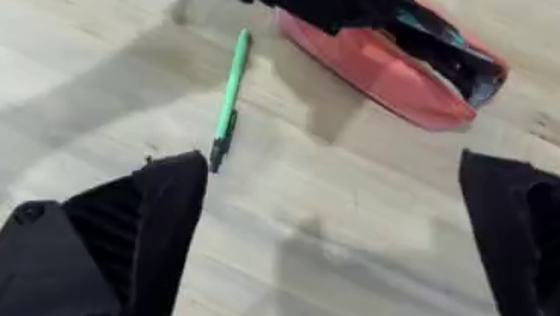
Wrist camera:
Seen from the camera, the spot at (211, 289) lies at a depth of 21.0 in.
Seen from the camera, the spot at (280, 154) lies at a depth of 21.5 in.
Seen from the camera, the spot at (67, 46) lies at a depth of 22.3 in.
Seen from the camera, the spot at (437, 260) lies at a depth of 20.8 in.
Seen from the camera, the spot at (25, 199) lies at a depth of 21.7 in.
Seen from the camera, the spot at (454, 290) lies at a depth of 20.6 in.
